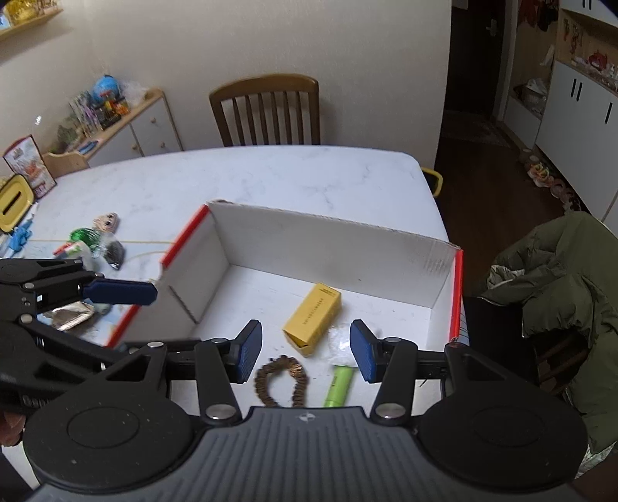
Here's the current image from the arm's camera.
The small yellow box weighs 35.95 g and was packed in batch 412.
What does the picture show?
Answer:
A black gripper is in front of an open white box holding a few small items, on a white table in a room with a wooden chair.
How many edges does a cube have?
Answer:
12 edges
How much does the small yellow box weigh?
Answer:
The small yellow box weighs 35.95 g.
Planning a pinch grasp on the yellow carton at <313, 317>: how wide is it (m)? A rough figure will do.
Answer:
0.04 m
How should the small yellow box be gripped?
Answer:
Grip it gently across its narrower sides so the box isn't crushed.
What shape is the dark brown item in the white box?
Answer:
A curved, open loop
